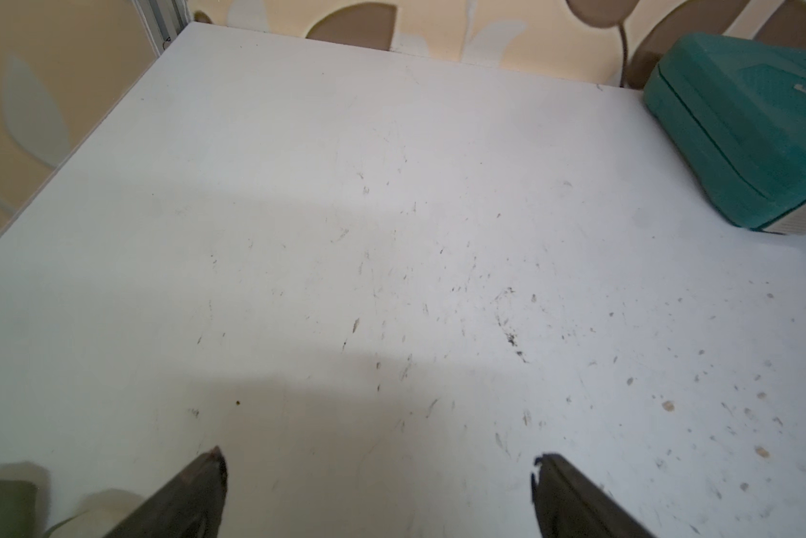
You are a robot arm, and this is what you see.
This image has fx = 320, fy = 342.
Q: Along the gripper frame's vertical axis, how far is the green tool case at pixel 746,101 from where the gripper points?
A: up by 95 mm
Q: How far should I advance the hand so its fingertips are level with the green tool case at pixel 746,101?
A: 211 mm
